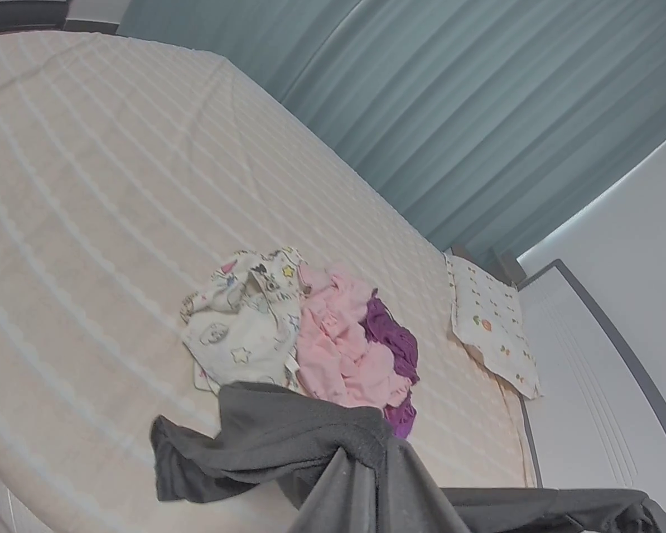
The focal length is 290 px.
Operator: I want to know how far the point at <418, 29> is from the camera.
Robot: about 4.1 feet
Operator: Of the two, the point at <563, 258> and the point at <439, 297>, which one is farther back?
Robot: the point at <563, 258>
Operator: At what distance from the camera does the point at <585, 206> appear?
Robot: about 4.4 feet
Operator: Tell me the distance from the camera to the point at <187, 348>.
Robot: about 1.2 feet
Operator: Depth ordering question: the point at <119, 373> in front of the point at <442, 218> relative to the camera?
Robot: yes
Operator: Could you work out the distance between the point at <187, 348> and the point at <442, 218>?
Robot: about 5.3 feet
Operator: The point at <439, 297> is how far from the point at <585, 206>?
Robot: about 4.1 feet
Operator: distance the point at <418, 29> and the point at <119, 373>
Robot: about 5.8 feet
